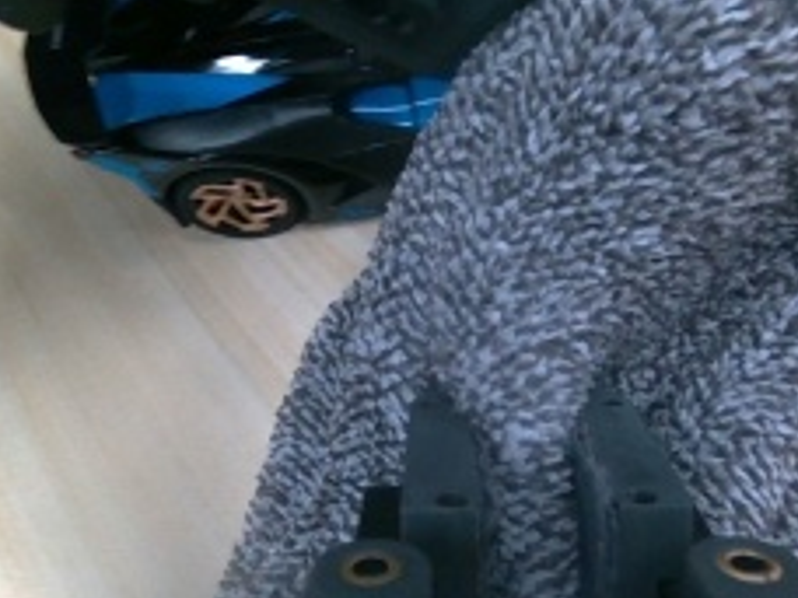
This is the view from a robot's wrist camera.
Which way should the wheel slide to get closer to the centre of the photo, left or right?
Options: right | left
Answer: right
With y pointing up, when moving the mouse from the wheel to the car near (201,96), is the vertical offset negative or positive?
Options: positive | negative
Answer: positive
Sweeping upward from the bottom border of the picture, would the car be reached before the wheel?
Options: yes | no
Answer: no
